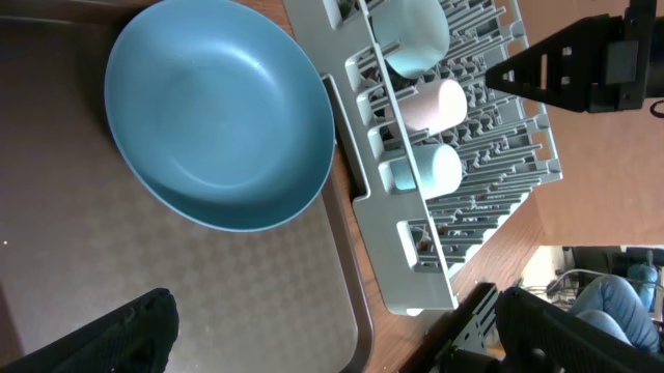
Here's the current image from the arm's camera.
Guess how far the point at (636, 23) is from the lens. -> 0.214m.
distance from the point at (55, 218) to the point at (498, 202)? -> 0.602m.
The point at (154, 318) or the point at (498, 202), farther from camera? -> The point at (498, 202).
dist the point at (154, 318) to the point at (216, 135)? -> 0.253m.
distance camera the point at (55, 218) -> 0.233m.
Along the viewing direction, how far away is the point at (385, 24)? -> 0.411m.
